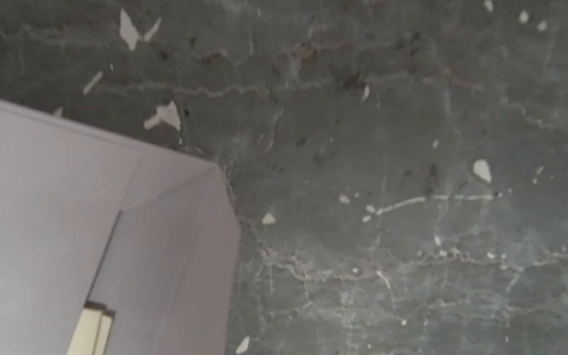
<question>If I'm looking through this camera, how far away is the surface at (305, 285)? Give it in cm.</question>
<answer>15.0 centimetres</answer>
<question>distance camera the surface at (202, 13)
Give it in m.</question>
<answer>0.121 metres</answer>
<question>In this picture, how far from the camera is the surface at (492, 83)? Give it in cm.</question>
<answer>15.5 centimetres</answer>
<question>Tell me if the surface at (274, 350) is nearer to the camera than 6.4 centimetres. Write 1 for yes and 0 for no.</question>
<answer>0</answer>
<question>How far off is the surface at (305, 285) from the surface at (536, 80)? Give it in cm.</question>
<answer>10.1 centimetres</answer>
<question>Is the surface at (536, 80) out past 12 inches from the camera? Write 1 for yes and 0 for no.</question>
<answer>0</answer>
